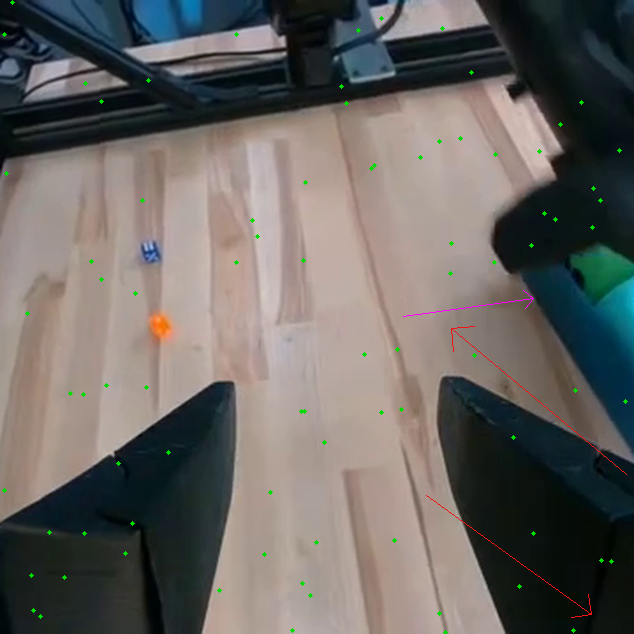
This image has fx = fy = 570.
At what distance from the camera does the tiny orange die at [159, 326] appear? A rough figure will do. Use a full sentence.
The camera's distance to the tiny orange die at [159, 326] comes out to 19 in.
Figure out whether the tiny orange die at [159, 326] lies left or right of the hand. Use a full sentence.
In the photo, the tiny orange die at [159, 326] is found to the left of the gripper.
